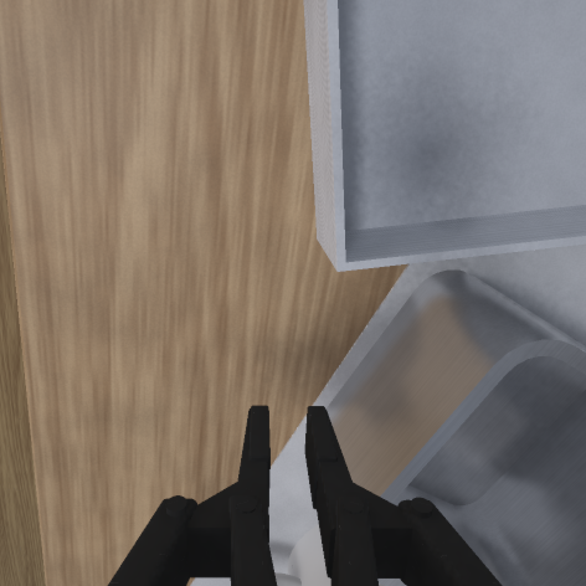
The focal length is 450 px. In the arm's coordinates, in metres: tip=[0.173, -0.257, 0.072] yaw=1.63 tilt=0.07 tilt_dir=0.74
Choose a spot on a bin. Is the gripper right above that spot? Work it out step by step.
Bin: pixel (527, 450)
Where the gripper would land: (272, 334)
Gap right in the image ≈ 0.131 m
Gap up in the image ≈ -0.064 m
Image right, in the arm's axes = (cos(yaw), sin(yaw)) = (cos(1.63), sin(1.63)) = (-0.059, 0.998)
Image up, in the arm's axes = (-sin(yaw), cos(yaw)) = (-0.998, -0.059)
Move = gap right × image right + gap up × image up = 0.131 × (-0.059, 0.998) + (-0.064) × (-0.998, -0.059) = (0.056, 0.135) m
New position = tip + move = (0.173, -0.257) + (0.056, 0.135) = (0.229, -0.122) m
Distance to move = √(0.056² + 0.135²) = 0.146 m
Lined up (within 0.02 m)? 0.146 ≥ 0.02, so no
